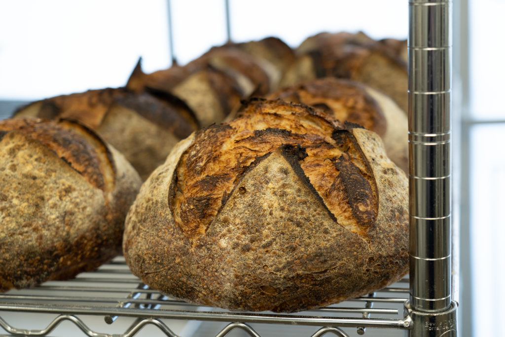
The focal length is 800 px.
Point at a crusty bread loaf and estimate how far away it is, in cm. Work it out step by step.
Location: (270, 213)
Endpoints: (125, 230), (406, 199)
Apparent size = √((406 - 125)² + (230 - 199)²) = 283 px
True size ≈ 19.0 cm
Distance = focal length · true size / apparent size = 800 · 19.0 / 283 = 53.7 cm
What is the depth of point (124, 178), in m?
0.66
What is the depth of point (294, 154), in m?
0.54
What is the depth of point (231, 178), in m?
0.54
